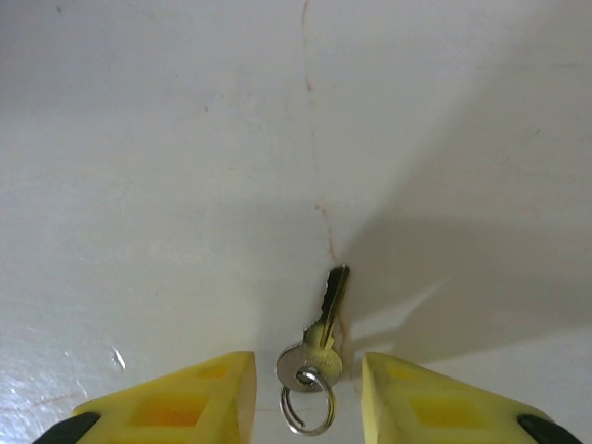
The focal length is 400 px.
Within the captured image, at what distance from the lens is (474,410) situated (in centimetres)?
6.6

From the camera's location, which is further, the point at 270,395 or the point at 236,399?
the point at 270,395

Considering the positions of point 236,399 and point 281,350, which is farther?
point 281,350

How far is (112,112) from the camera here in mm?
84

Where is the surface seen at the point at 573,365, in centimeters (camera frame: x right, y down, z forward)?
(6.3, 3.3, 8.8)

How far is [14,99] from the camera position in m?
0.086

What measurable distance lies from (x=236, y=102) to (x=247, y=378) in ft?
0.186

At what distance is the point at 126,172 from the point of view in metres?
0.088

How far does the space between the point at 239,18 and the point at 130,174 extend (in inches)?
1.56

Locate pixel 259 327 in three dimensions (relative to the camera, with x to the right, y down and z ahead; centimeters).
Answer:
(-0.9, 2.5, 9.6)

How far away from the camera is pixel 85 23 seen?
0.079 m

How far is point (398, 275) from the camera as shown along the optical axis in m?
0.087

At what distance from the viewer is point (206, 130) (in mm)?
83

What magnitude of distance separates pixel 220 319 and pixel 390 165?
53mm

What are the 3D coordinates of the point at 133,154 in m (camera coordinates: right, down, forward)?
(-0.035, -0.014, 0.086)

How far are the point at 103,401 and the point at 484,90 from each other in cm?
8.8

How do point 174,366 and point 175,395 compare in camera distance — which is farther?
point 174,366

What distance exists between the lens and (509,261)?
0.272 ft

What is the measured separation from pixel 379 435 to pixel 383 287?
0.030 metres

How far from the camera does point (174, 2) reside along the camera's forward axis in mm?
76
